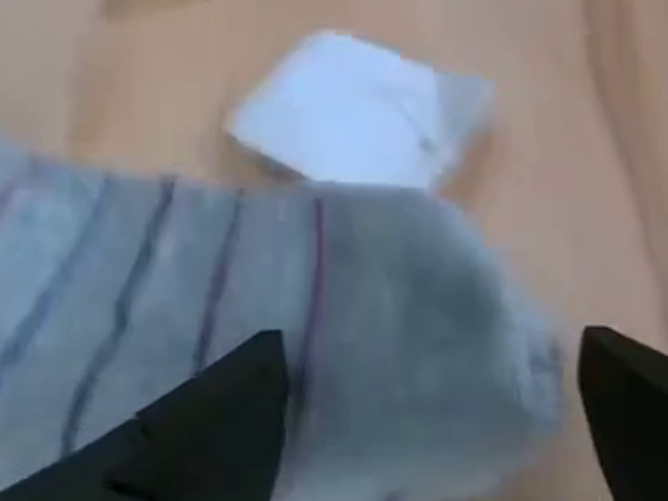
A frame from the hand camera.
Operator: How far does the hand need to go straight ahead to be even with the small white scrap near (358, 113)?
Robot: 4.1 cm.
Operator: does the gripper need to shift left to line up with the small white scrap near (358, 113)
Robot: Yes.
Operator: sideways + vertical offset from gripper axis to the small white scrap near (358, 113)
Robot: 1.5 cm left, then 3.2 cm up.
